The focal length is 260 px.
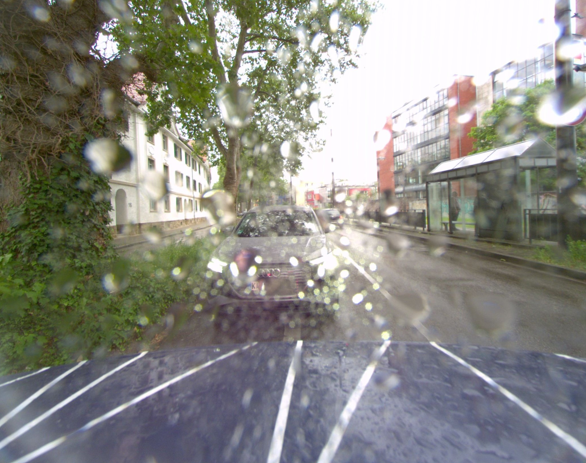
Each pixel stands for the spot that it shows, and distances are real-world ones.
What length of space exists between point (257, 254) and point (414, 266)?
5081 mm

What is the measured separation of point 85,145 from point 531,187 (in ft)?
34.6

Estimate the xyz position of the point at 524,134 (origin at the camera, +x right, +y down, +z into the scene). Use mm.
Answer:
(21232, -8853, 22484)

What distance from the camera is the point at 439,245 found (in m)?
9.62

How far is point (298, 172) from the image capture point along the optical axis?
2104 cm

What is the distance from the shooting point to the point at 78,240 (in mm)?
3226

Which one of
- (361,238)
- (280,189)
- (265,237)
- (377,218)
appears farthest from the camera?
(280,189)

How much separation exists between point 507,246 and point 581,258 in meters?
2.55

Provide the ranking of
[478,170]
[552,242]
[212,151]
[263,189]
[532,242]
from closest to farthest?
[552,242] < [532,242] < [478,170] < [212,151] < [263,189]

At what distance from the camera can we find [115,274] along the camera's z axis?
3769mm

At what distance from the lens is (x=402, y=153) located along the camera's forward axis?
4214 cm

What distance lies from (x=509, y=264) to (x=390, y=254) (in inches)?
124

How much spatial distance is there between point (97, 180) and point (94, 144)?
474 millimetres

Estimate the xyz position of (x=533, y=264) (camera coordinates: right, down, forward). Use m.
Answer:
(5.72, 0.79, 6.07)

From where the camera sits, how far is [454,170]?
994 centimetres

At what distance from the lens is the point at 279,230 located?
6560mm

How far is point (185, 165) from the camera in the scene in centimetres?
3200

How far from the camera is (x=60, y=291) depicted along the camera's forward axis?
2970 mm

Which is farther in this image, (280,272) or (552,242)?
(552,242)

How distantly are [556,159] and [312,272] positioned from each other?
30.5 m

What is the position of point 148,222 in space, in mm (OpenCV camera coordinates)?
(-11807, -776, 21534)

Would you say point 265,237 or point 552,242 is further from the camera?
point 552,242
